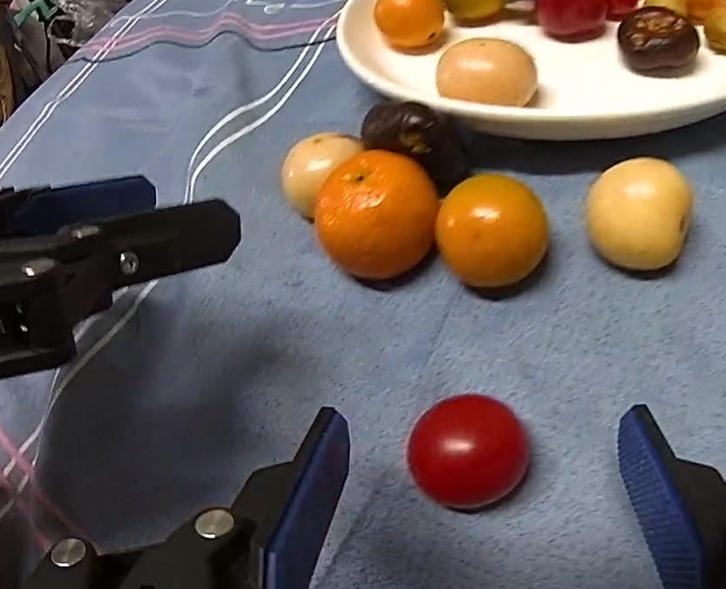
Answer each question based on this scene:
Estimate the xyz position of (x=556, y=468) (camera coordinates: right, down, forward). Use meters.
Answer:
(0.054, 0.051, 0.141)

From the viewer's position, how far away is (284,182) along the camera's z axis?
22.6 centimetres

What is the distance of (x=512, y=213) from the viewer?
16.2cm

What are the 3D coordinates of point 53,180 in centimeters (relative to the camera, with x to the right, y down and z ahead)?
(-24.2, -8.2, 35.5)

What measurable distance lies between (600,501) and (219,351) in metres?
0.15

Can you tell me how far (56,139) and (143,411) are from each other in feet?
1.07

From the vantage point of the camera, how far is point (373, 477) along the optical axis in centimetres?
15.7

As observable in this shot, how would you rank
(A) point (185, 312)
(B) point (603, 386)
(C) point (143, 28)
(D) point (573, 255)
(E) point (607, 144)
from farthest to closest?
(C) point (143, 28), (A) point (185, 312), (E) point (607, 144), (D) point (573, 255), (B) point (603, 386)

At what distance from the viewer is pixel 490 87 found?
20.7 centimetres

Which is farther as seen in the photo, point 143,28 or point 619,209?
point 143,28

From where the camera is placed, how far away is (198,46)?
0.39 metres

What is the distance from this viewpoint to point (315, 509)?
9.5 centimetres

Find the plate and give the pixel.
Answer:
(582, 104)

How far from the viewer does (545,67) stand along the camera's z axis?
243 millimetres

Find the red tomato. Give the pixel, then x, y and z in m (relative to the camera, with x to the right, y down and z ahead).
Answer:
[467, 450], at (0.025, 0.039, 0.129)

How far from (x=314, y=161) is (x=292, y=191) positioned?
1.6 cm

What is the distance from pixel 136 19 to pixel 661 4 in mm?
527

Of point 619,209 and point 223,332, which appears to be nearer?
point 619,209

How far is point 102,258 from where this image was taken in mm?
118
